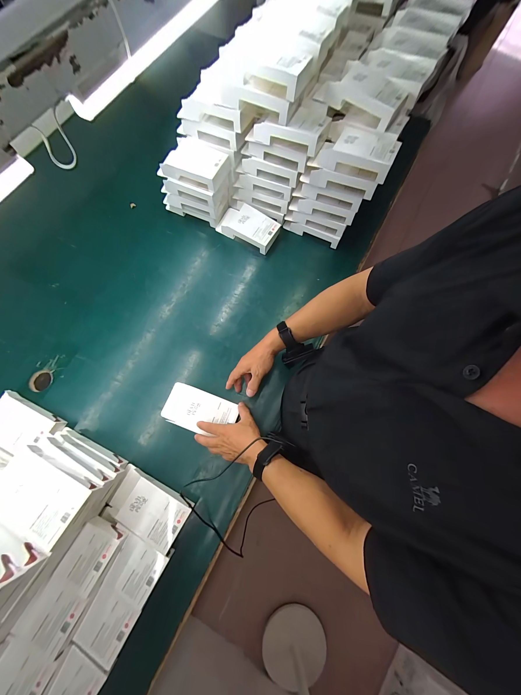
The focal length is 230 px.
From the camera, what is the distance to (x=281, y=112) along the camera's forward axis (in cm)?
51.6

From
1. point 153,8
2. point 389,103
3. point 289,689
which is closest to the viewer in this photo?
point 153,8

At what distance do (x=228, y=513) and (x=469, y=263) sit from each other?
634 millimetres

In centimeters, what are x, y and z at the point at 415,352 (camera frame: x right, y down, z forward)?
(15.0, 0.4, 22.0)

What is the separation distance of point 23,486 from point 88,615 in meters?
0.289

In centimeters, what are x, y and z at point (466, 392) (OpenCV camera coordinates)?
(15.4, 3.4, 17.0)

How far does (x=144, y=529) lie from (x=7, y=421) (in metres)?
0.413

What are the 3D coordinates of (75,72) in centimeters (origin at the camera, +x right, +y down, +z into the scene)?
(-19.9, -29.5, 24.4)

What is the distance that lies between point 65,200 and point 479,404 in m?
1.080

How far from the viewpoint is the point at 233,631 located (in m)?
1.036

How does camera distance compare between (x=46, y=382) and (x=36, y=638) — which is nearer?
(x=36, y=638)

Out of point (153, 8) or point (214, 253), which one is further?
point (214, 253)

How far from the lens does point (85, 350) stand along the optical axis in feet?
2.050

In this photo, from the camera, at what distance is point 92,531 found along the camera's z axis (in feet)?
1.491

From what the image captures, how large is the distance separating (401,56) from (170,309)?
0.857m

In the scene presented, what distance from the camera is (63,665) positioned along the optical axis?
1.351 feet

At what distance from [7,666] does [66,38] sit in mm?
920

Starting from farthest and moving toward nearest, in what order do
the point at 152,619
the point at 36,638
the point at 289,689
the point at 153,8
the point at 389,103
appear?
1. the point at 289,689
2. the point at 152,619
3. the point at 389,103
4. the point at 36,638
5. the point at 153,8

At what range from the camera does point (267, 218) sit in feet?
2.317

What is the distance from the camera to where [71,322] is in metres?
0.649

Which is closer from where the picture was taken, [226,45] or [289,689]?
[226,45]

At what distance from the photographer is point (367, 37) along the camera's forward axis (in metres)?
0.651

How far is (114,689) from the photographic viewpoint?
1.594 feet
